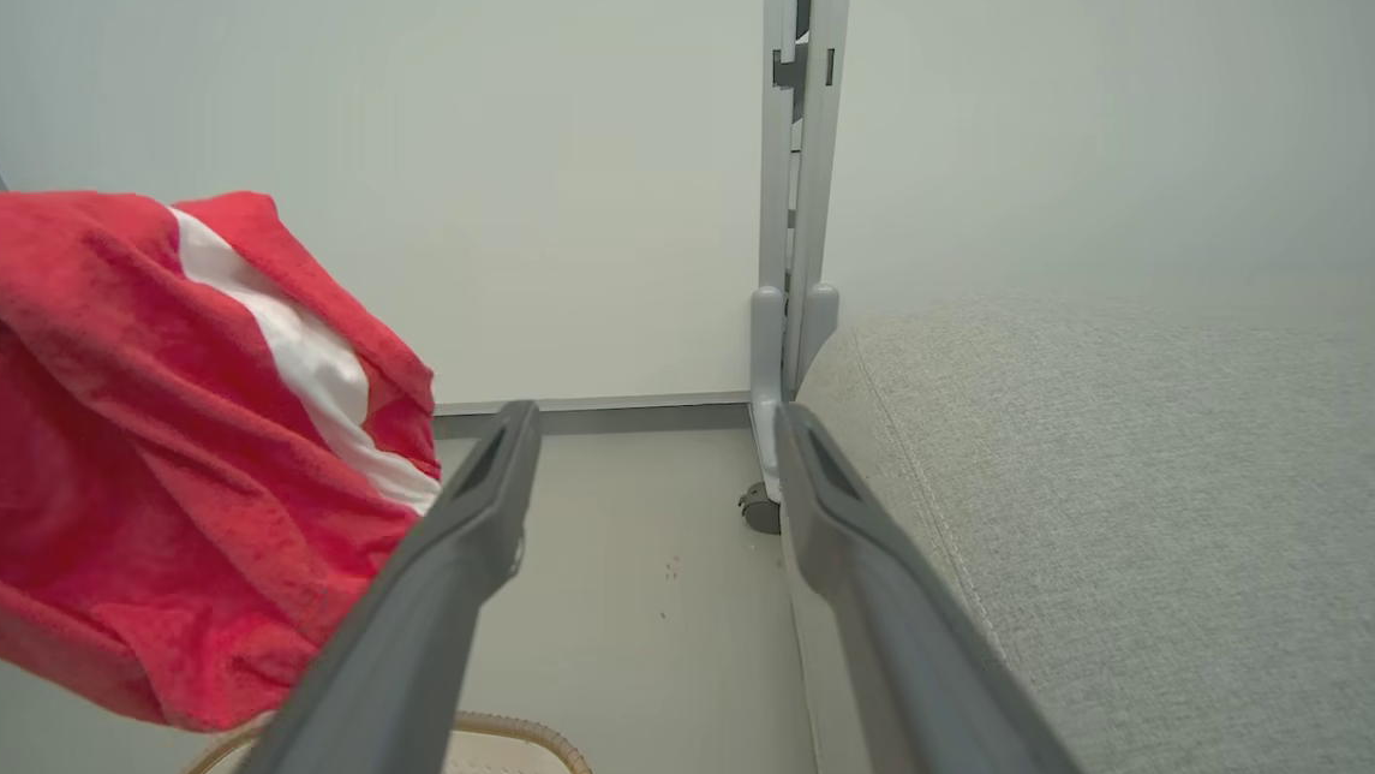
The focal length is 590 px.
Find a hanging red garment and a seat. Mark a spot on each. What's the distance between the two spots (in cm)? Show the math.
Hanging red garment: pixel (132, 444), depth ≈ 17.4 cm
Seat: pixel (1129, 518), depth ≈ 24.7 cm
Gap across the image ≈ 36.7 cm
Depth gap = 24.7 - 17.4 = 7.3 cm
Total distance = √(gap across the image² + depth gap²) = √(36.7² + 7.3²) = 37.4 cm
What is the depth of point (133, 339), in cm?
16.6
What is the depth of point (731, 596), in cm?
63.8
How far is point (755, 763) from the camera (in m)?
0.498
